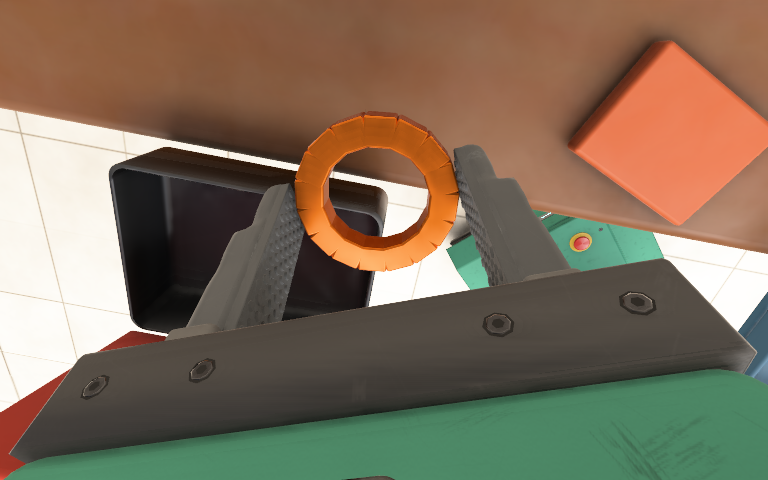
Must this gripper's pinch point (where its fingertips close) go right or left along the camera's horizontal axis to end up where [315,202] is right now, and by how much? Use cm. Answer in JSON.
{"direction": "left", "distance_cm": 2.3}

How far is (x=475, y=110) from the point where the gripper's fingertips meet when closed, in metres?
0.117

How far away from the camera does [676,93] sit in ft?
0.678

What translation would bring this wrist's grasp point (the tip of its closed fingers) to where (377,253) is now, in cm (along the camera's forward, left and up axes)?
(0.4, -0.1, -2.7)

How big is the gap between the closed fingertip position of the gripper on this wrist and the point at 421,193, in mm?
934

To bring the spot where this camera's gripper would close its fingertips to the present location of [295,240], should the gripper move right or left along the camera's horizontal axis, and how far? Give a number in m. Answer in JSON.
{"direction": "left", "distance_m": 0.030}

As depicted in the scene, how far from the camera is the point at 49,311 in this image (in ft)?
4.460

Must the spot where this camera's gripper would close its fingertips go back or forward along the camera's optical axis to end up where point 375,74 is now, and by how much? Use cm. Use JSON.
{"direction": "forward", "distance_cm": 7.6}

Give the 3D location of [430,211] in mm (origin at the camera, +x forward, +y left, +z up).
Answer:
(146, -18, 11)

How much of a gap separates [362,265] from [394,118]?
6.1 cm

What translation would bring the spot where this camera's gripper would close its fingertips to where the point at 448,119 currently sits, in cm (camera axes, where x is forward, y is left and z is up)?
(8.5, -4.4, 5.4)

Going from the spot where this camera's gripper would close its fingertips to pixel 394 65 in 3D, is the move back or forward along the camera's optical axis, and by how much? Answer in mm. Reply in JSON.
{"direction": "forward", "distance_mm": 74}

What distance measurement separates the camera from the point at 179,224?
278mm

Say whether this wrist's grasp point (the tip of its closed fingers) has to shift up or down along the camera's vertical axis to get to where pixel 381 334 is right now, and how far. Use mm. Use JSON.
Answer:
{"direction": "down", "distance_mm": 37}

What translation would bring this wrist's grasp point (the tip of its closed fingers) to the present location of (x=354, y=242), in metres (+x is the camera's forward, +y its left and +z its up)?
(0.004, 0.009, -0.022)

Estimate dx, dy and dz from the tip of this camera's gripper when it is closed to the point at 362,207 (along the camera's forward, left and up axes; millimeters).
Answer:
(64, 9, -3)

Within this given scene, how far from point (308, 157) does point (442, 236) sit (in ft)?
0.196

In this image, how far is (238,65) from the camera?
231mm

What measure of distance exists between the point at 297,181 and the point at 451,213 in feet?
0.198

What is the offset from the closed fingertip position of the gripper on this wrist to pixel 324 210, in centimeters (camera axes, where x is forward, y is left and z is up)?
(-0.2, 2.0, -0.9)
